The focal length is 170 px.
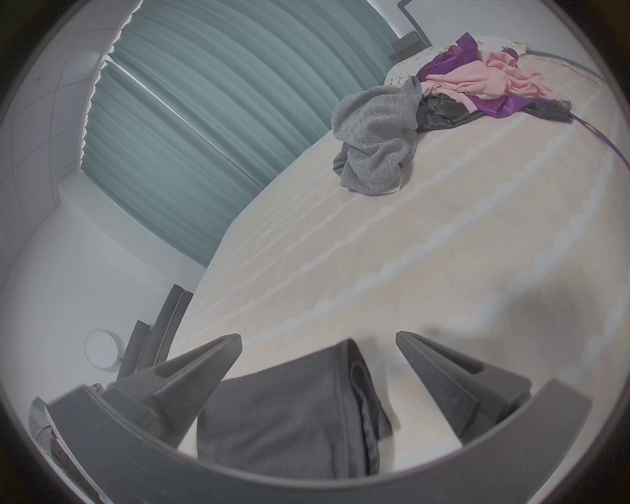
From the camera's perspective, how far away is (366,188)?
0.233 metres

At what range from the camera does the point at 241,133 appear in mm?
1166

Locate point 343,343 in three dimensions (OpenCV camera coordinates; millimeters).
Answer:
(26, 81, 139)

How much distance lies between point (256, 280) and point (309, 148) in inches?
38.54

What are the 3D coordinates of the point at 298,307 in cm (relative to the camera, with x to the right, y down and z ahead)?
(-2.0, 7.2, 21.2)

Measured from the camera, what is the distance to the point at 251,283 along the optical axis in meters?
0.356

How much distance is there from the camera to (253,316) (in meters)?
0.275

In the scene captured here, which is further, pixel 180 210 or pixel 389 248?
pixel 180 210

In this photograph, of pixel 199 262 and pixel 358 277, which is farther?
pixel 199 262

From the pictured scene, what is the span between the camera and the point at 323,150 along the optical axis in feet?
2.153

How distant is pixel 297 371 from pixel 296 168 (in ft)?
2.842

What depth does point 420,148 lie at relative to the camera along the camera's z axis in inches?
8.80

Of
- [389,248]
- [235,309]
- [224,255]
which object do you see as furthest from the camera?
[224,255]

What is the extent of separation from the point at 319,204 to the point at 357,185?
0.375 ft

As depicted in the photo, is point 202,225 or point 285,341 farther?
point 202,225

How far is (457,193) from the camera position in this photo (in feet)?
0.458

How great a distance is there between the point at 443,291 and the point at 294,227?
0.994 feet

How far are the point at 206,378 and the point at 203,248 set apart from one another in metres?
2.525

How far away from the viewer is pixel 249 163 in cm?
135.5

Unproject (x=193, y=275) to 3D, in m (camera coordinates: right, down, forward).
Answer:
(-1.719, 0.335, 2.086)

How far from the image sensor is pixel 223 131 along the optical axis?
1130 millimetres

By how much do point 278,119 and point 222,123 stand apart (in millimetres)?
469

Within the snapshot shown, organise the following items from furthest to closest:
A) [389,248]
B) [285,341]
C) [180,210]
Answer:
[180,210] → [285,341] → [389,248]
